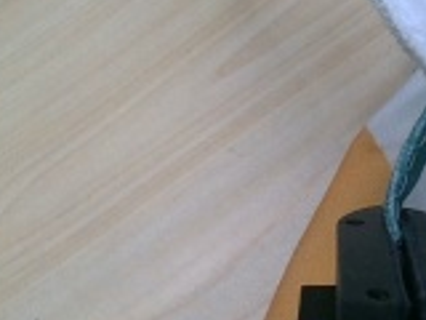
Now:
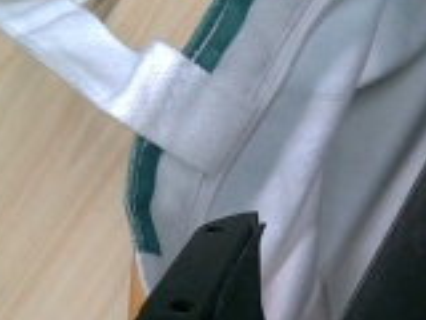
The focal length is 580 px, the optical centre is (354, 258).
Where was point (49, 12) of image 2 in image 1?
out of view
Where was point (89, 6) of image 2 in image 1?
out of view
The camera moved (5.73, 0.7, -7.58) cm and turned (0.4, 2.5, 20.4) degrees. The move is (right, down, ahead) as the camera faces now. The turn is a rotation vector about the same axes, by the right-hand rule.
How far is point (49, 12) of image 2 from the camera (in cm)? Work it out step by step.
Match in image 1: out of view, so can't triangulate
Estimated depth ≈ 17.9 cm
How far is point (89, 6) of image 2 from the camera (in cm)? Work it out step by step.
Match in image 1: out of view, so can't triangulate
Estimated depth ≈ 26.8 cm
